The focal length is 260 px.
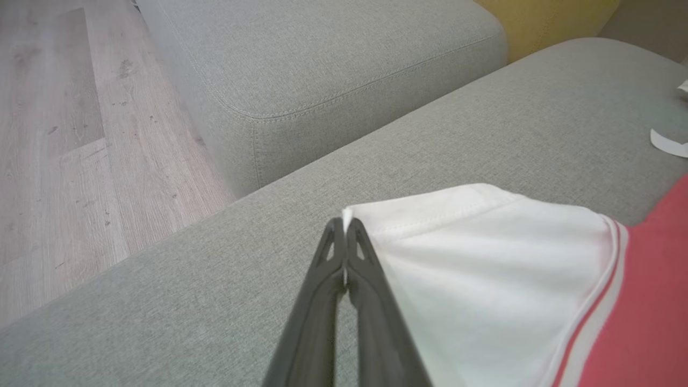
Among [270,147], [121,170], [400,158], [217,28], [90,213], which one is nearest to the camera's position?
[400,158]

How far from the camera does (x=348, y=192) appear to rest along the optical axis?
0.217 m

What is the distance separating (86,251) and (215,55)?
0.548 meters

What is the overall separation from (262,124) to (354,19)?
241 mm

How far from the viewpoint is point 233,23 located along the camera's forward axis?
407mm

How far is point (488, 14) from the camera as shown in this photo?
48.9 centimetres

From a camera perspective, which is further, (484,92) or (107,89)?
(107,89)

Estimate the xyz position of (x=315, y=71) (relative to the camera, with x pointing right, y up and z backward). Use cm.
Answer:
(-3.8, 17.9, -35.2)

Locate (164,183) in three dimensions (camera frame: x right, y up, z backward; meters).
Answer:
(-0.467, 0.056, -0.675)

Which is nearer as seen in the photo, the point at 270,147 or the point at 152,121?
the point at 270,147

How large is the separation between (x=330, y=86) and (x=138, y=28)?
135.4 cm

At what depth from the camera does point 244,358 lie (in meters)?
0.145

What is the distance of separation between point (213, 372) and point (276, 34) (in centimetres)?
42.3

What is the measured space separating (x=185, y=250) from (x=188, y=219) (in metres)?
0.480

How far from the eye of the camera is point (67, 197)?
64.8 cm

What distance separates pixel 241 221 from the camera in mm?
212

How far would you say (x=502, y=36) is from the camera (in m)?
0.482

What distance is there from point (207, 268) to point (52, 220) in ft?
2.492

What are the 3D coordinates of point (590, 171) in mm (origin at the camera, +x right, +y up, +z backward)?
(213, 28, -218)

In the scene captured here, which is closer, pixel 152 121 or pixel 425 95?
pixel 425 95

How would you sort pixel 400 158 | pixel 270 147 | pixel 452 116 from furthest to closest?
1. pixel 270 147
2. pixel 452 116
3. pixel 400 158

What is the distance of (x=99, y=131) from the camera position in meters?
0.778

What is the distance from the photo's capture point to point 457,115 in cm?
27.6
